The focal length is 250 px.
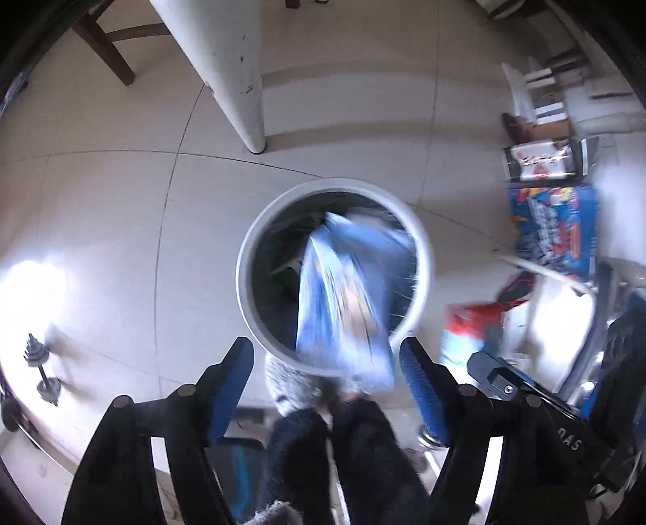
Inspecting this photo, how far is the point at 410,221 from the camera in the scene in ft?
0.95

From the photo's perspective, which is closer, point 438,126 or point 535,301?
point 438,126

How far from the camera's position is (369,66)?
1.526 feet

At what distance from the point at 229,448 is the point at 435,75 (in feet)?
3.98

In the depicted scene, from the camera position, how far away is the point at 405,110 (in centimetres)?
50.6

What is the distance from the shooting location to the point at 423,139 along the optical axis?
530mm

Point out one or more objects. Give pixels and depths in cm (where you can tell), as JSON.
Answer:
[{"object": "dumbbell", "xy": [40, 363]}, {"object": "white round bin", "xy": [247, 282], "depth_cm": 27.3}, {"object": "white table leg", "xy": [238, 81], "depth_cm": 17.5}, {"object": "blurred blue packet", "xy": [343, 299]}, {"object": "wooden chair", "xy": [108, 48]}]

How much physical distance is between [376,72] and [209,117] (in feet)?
1.42

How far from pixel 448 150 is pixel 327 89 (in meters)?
0.35

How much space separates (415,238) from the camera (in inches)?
11.71

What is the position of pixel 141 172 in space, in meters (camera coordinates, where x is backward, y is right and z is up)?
(-0.433, -0.439, 0.245)

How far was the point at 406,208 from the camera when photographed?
28.4cm

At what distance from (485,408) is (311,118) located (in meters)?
0.58

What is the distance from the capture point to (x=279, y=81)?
44.6cm

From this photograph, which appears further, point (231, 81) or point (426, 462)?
point (426, 462)

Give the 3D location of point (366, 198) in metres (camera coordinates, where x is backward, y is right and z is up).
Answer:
(-0.290, 0.051, 0.093)

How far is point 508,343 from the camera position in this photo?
70.8cm

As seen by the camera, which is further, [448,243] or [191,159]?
[448,243]
